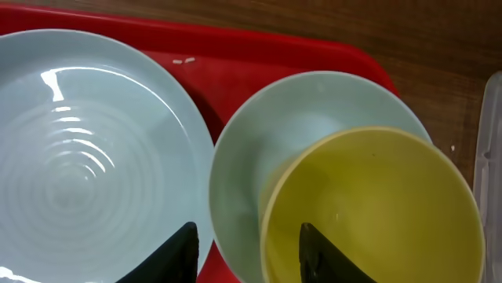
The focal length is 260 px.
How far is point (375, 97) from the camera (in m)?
0.138
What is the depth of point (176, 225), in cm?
15.8
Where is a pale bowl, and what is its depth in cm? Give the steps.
Pixel: (251, 149)
Edges: (213, 225), (380, 86)
Apparent size = sqrt((380 - 213)^2 + (225 - 86)^2) = 217 px
Actual size: about 11.2 cm
Distance from the camera = focal length * actual size / apparent size = 260 * 11.2 / 217 = 13.4 cm
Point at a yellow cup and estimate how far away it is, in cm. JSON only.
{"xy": [376, 204], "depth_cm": 12.7}
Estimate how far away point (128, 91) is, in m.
0.162
